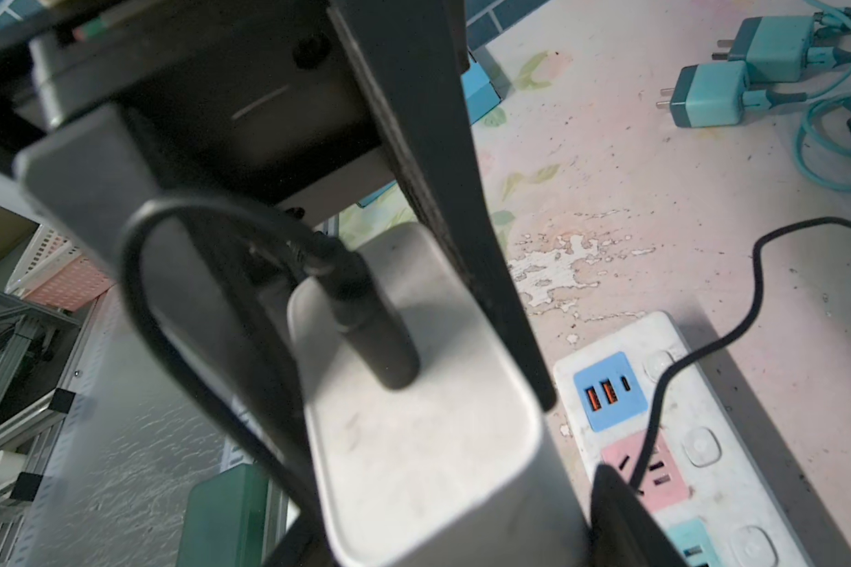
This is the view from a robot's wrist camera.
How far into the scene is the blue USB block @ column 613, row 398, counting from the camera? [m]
0.266 m
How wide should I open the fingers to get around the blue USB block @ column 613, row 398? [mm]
34 mm
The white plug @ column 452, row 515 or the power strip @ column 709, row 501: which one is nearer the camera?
the white plug
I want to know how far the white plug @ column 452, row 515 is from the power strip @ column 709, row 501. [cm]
21.9 cm
